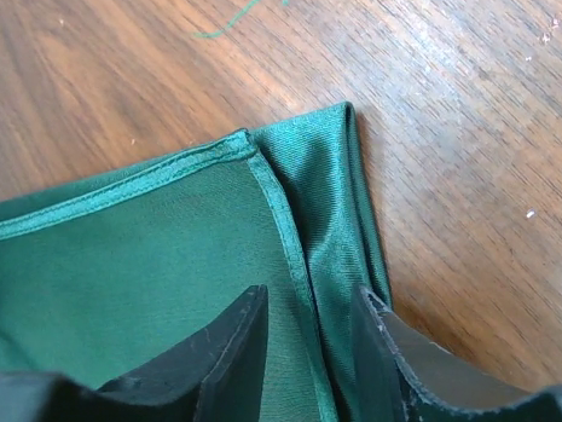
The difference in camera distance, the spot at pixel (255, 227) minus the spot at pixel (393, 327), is sixty-two millimetres.
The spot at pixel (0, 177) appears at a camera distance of two hundred thirty-seven millimetres.
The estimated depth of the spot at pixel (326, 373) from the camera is one hundred fifty-seven millimetres.
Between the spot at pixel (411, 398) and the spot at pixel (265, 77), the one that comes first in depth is the spot at pixel (411, 398).
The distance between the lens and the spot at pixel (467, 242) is one hundred thirty-six millimetres.
